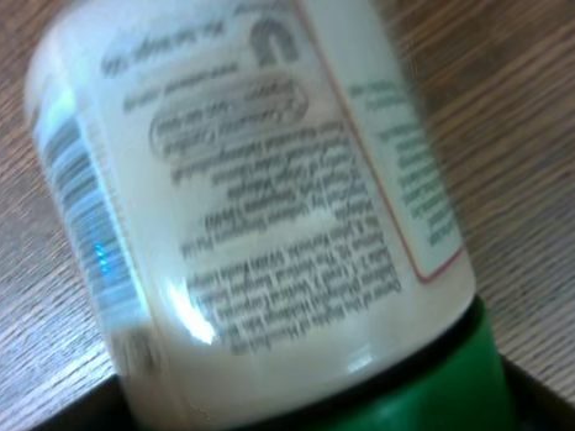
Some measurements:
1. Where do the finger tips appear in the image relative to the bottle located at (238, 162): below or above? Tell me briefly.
In the image, the finger tips are below the bottle located at (238, 162).
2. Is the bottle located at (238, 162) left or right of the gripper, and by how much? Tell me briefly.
Measured left/right from the fingertips, the bottle located at (238, 162) sits 1.3 centimeters left.
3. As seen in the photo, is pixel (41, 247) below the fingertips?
No.
